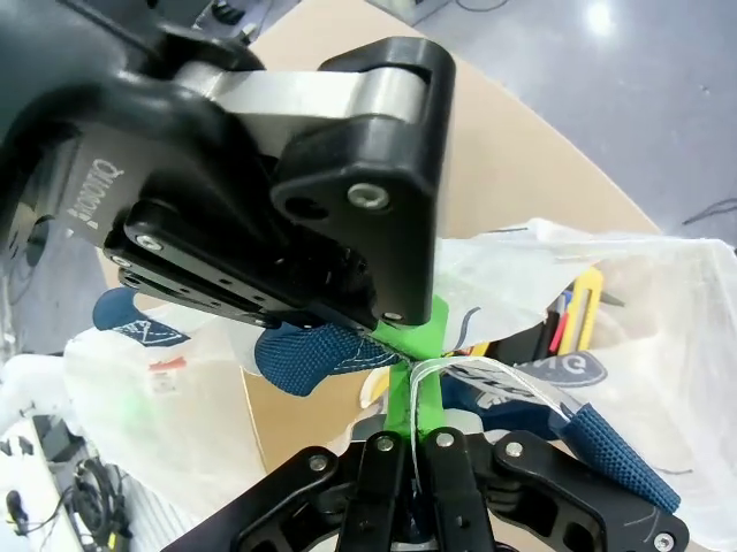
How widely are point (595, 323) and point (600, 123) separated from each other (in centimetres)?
122.4

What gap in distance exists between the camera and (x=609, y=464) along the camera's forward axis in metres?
0.080

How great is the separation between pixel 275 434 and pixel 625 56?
170.0cm

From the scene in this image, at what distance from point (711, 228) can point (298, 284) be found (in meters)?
1.476

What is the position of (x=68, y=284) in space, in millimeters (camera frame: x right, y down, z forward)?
(-1936, 1, 2199)

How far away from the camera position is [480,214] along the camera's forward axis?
0.402 metres

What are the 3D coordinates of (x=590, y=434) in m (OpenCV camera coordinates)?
(0.055, 0.037, 0.089)

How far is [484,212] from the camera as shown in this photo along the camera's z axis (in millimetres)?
401

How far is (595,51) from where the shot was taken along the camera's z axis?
1.268m

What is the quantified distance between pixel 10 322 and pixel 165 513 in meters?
3.231

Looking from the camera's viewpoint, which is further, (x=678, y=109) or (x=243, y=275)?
(x=678, y=109)

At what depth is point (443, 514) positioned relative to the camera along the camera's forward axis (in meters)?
0.073

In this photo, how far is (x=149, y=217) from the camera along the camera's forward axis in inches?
2.72

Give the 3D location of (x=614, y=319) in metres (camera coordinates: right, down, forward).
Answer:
(0.222, 0.031, 0.333)

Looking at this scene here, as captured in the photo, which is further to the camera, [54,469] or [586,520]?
[54,469]

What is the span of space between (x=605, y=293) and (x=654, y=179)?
1129mm

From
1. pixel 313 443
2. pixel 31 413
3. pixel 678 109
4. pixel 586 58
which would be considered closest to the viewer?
pixel 313 443

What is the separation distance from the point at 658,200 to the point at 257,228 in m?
1.435

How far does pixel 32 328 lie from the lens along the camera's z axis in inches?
92.33

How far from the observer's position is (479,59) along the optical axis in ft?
4.711

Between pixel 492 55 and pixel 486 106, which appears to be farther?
pixel 492 55

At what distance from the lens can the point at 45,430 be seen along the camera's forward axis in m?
0.768

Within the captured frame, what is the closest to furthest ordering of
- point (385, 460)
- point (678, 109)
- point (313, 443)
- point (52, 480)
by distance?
point (385, 460) → point (313, 443) → point (52, 480) → point (678, 109)
